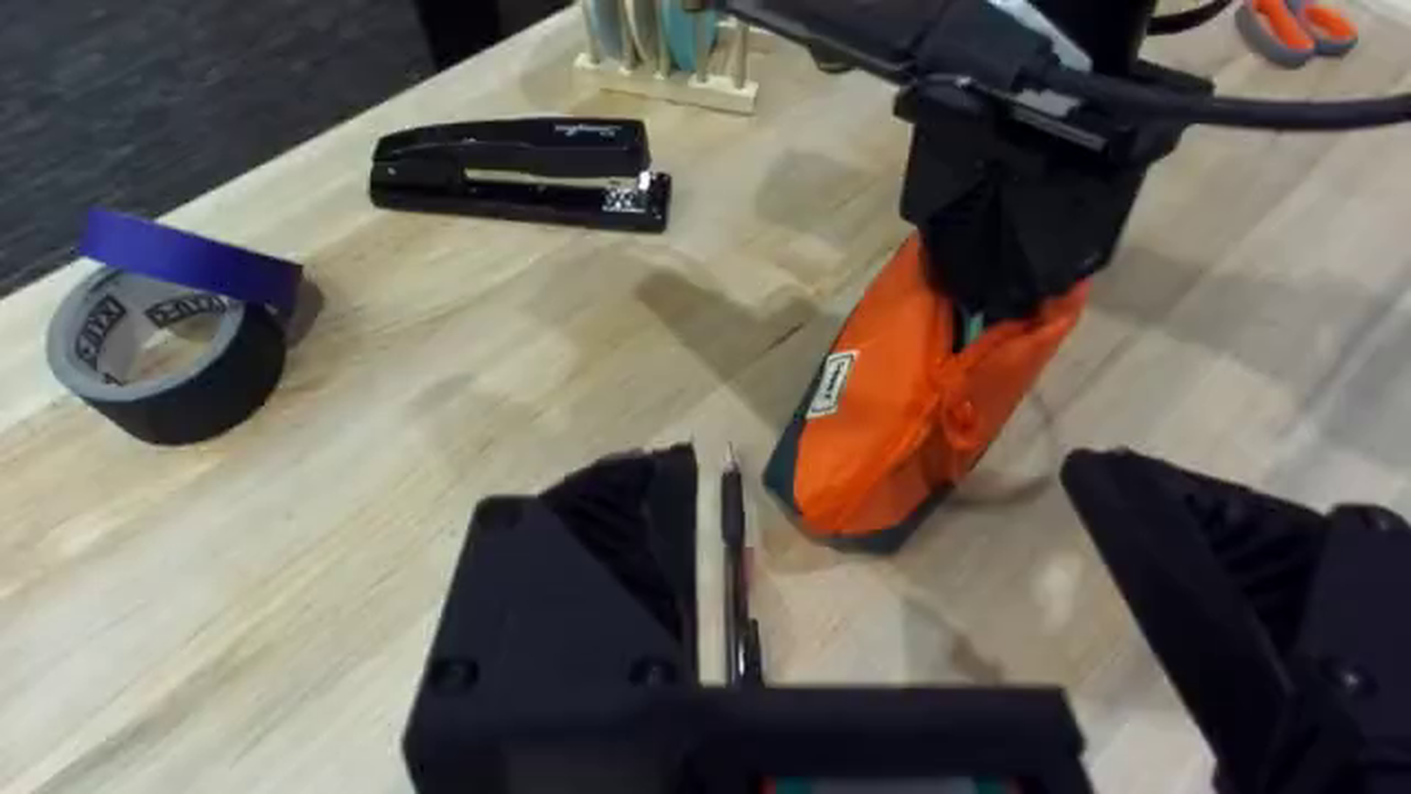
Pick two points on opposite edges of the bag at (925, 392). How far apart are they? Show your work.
True size ≈ 8.8 cm
Opposite edges: (841, 333), (993, 439)
Size in the image = √((993 - 841)² + (439 - 333)²) = 185 px
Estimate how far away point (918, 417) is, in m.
0.336
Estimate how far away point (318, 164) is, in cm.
51.8
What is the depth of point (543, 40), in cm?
57.9
